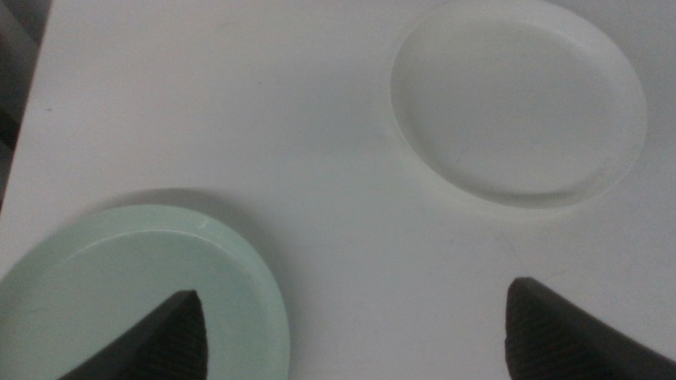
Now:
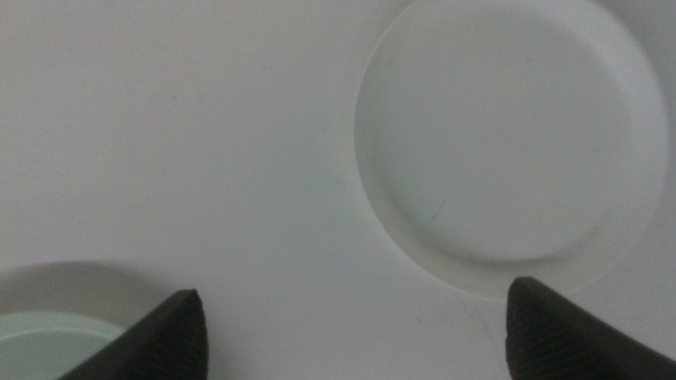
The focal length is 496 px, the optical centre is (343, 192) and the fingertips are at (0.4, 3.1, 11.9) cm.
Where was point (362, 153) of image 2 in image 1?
[397, 116]
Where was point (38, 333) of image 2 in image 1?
[150, 232]
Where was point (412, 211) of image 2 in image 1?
[440, 157]
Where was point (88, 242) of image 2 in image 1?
[191, 175]
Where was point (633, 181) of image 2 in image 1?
[621, 137]
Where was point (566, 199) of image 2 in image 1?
[565, 150]
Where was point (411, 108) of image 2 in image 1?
[433, 87]
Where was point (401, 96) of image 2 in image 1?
[425, 79]
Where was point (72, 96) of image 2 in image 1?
[189, 81]
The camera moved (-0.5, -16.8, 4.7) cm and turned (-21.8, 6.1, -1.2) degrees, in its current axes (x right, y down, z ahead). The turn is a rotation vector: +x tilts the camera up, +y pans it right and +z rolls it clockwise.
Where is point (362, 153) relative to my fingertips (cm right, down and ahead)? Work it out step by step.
Same point in image 1: (397, 116)
Lens distortion: small
With the camera's turn undone = (397, 116) rotated by (21.8, -6.1, 1.2) degrees = (351, -98)
Parallax in y = -98 - 153 = -251 px
Pixels from centre = -98 - 192 = -290 px
Depth = (focal length × move down - pixels from centre × move ahead) / parallax = (496 × (-16.8) - (-290) × 4.7) / (-251) = (-8332.8 - (-1363)) / (-251) = -6969.8 / (-251) = 27.8 cm
Right of the camera = (x - centre x) × depth / focal length = (362 - 343) × 27.8 / 496 = 1.1 cm
Down from the camera = (y - centre y) × depth / focal length = (153 - 192) × 27.8 / 496 = -2.2 cm
From the fingertips = (right, down, depth) - fingertips = (1.1, -2.2, 27.8) - (0.4, 3.1, 11.9) = (0.7, -5.3, 15.9) cm
Between the fingers? no
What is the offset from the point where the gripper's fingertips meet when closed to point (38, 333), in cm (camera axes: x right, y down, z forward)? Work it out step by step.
Same point in image 1: (150, 232)
Lens distortion: small
With the camera's turn undone = (150, 232) rotated by (21.8, -6.1, 1.2) degrees = (76, 30)
Parallax in y = 30 - 333 = -303 px
Pixels from centre = 30 - 192 = -162 px
Depth = (focal length × move down - pixels from centre × move ahead) / parallax = (496 × (-16.8) - (-162) × 4.7) / (-303) = (-8332.8 - (-761.4)) / (-303) = -7571.4 / (-303) = 25.0 cm
Right of the camera = (x - centre x) × depth / focal length = (38 - 343) × 25.0 / 496 = -15.4 cm
Down from the camera = (y - centre y) × depth / focal length = (333 - 192) × 25.0 / 496 = 7.1 cm
From the fingertips = (right, down, depth) - fingertips = (-15.4, 7.1, 25.0) - (0.4, 3.1, 11.9) = (-15.8, 4.0, 13.1) cm
Between the fingers? no
